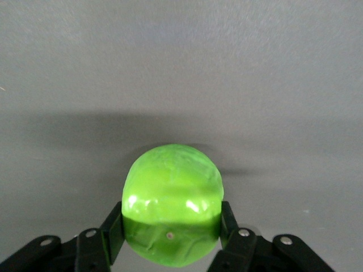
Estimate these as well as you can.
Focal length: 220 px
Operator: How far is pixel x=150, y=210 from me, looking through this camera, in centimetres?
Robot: approximately 12.5 cm
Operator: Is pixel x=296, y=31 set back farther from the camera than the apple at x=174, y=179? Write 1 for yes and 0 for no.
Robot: 1
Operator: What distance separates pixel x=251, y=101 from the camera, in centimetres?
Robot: approximately 17.2 cm
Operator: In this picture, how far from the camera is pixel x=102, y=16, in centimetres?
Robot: approximately 15.7 cm
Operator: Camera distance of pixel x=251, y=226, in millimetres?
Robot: approximately 203 mm
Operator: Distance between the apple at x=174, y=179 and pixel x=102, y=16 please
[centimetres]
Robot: approximately 12.7 cm
